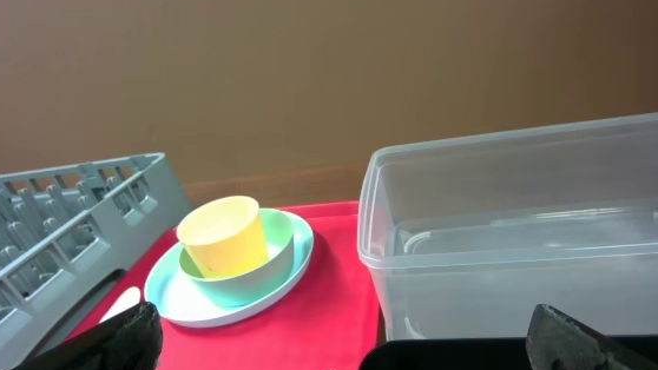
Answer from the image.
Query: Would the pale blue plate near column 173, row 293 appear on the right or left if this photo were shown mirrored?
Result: right
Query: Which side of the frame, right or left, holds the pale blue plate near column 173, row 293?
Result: left
